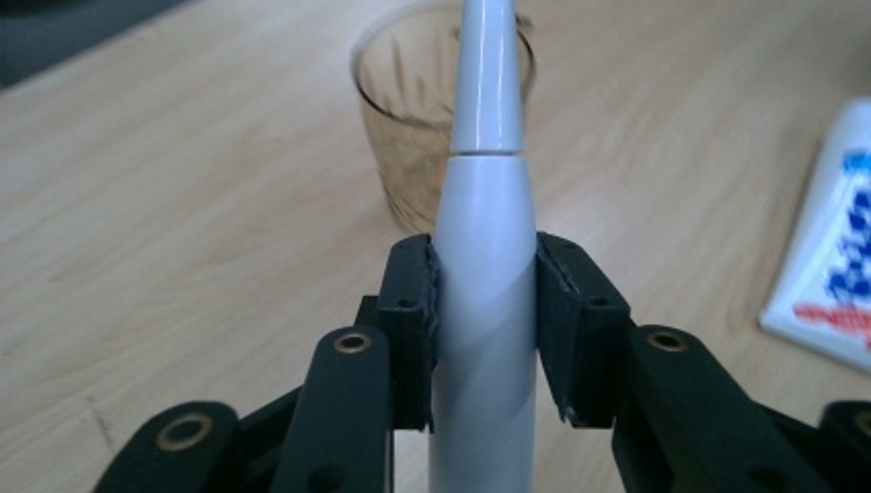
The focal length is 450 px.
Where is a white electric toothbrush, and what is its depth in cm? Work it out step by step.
Location: (485, 224)
Edge pixels: (434, 245), (535, 247)
Apparent size = √((535 − 434)² + (247 − 245)²) = 101 px
Real size ≈ 2.1 cm
Distance = focal length × real size / apparent size = 450 × 2.1 / 101 = 9.4 cm
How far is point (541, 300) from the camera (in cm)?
9.5
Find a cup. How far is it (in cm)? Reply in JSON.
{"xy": [407, 54], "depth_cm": 21.9}
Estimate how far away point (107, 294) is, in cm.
24.9
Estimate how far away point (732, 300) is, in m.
0.240
